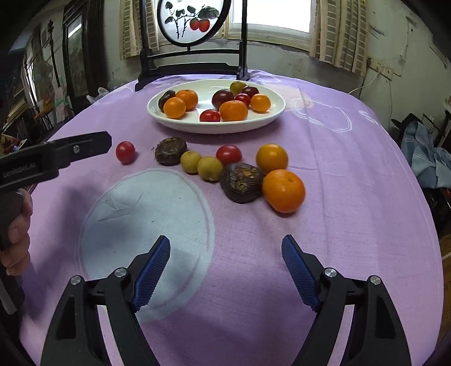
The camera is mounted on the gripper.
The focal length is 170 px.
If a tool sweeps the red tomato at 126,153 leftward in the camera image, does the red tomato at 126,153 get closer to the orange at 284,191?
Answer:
No.
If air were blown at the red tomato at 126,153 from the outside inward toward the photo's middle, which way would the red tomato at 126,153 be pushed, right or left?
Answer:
Right.
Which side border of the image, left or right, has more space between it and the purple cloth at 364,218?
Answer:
Left.
